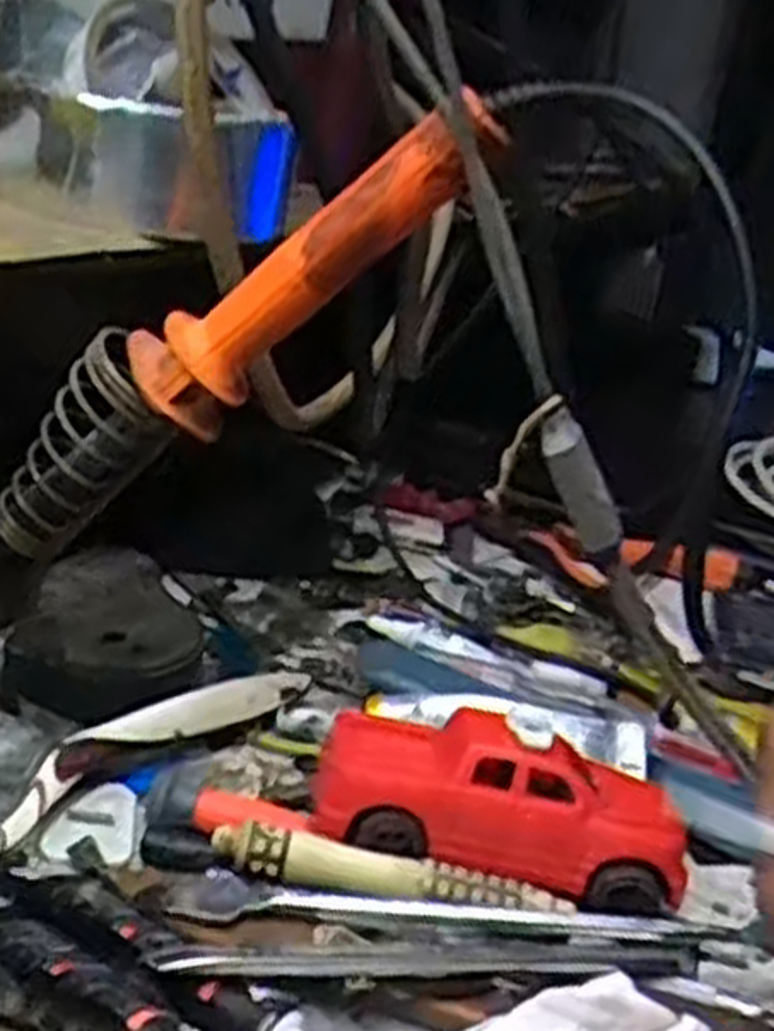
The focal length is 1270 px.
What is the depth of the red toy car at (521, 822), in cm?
33.0
